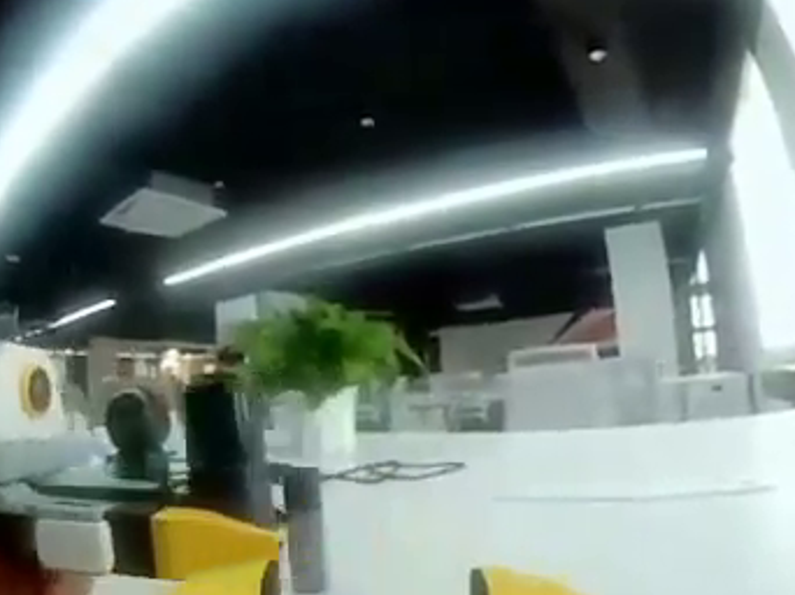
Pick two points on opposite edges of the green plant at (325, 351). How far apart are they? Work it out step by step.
True span ≈ 18.2 cm
Edge pixels: (308, 300), (338, 388)
Span in the image = √((338 - 308)² + (388 - 300)²) = 93 px
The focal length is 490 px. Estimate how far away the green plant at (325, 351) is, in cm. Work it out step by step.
Depth = focal length × true span / span in the image = 490 × 18.2 / 93 = 95.9 cm
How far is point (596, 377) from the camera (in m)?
1.357
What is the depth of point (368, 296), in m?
5.375
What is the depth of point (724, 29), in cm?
197.4
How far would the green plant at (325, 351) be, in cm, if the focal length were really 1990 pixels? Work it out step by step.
Depth = focal length × true span / span in the image = 1990 × 18.2 / 93 = 389.4 cm
